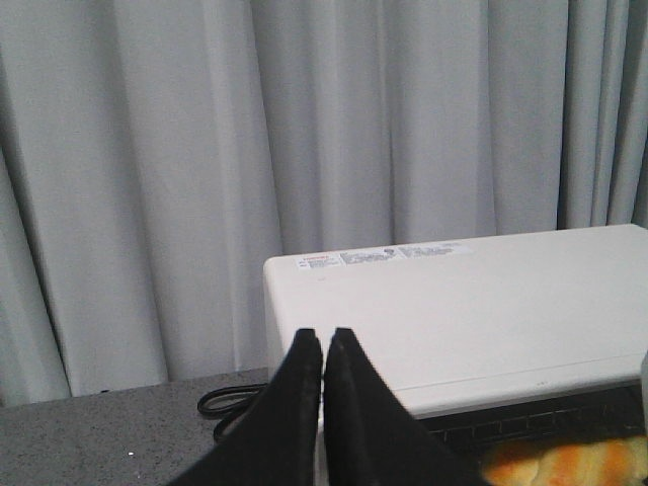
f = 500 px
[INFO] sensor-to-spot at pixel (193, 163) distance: 536 millimetres
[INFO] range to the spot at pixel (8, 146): 490 millimetres
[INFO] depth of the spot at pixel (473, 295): 349 millimetres
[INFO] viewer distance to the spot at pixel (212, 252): 567 millimetres
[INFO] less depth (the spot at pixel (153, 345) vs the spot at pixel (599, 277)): the spot at pixel (599, 277)
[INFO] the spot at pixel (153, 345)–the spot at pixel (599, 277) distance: 458 millimetres
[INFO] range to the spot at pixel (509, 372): 262 millimetres
